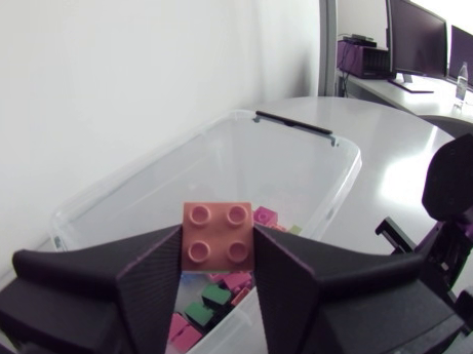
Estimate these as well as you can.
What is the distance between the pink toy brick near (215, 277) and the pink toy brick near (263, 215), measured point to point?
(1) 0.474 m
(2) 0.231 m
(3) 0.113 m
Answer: (3)
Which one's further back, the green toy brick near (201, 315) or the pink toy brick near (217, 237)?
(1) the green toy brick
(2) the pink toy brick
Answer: (1)
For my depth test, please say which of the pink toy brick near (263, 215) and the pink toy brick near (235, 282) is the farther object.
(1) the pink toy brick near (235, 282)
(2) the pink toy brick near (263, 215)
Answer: (2)
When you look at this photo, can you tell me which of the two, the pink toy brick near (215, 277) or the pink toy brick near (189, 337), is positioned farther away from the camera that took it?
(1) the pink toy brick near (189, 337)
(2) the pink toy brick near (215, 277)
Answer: (2)
